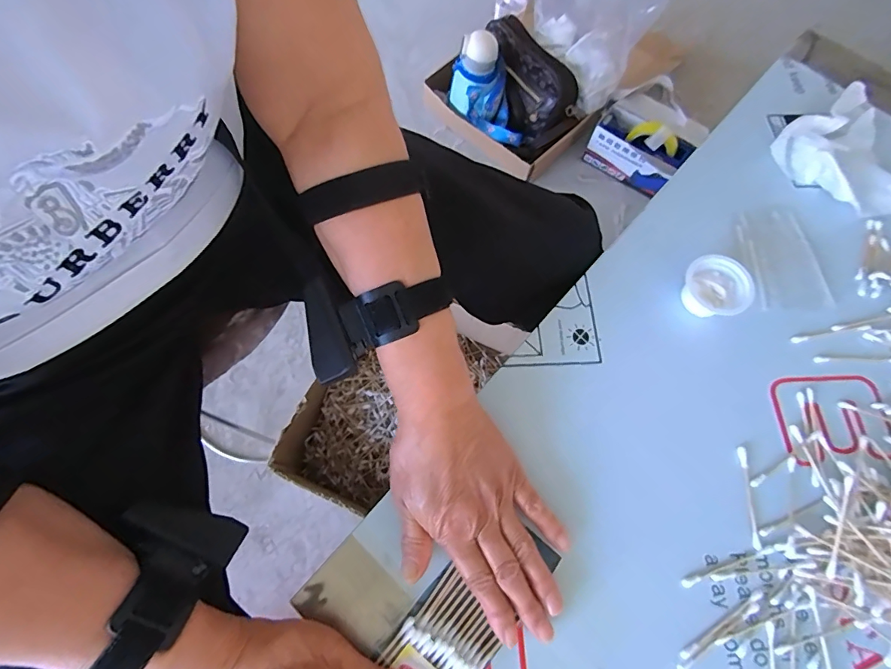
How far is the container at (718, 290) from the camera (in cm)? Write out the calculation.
Edges: (680, 292), (755, 291)
Actual size ~ 6.3 cm
Size in pixels = sqrt((755 - 680)**2 + (292 - 291)**2) = 75 px
Focal length ~ 440 px
Distance = focal length * actual size / size in pixels = 440 * 6.3 / 75 = 37.0 cm
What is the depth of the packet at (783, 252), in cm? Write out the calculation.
Edges: (758, 209), (802, 310)
Actual size ~ 10.0 cm
Size in pixels = sqrt((802 - 758)**2 + (310 - 209)**2) = 110 px
Distance = focal length * actual size / size in pixels = 440 * 10.0 / 110 = 40.0 cm
